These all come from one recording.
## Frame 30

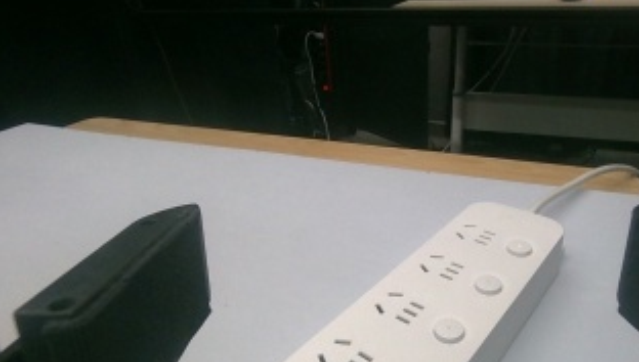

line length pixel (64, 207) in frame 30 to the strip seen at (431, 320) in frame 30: 0.37 m
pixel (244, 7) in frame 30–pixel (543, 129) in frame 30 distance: 1.21 m
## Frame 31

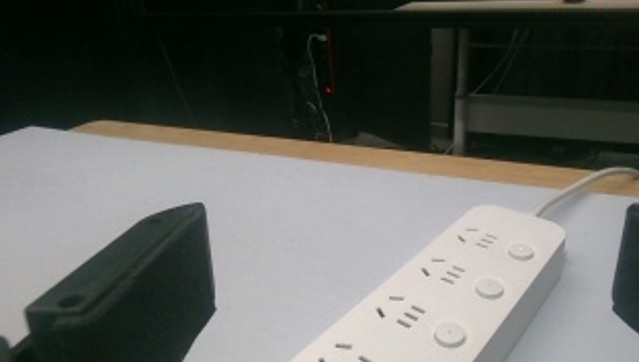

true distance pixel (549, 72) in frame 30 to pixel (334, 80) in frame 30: 1.02 m
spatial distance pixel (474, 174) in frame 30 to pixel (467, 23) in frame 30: 0.70 m
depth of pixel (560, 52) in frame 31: 1.84 m
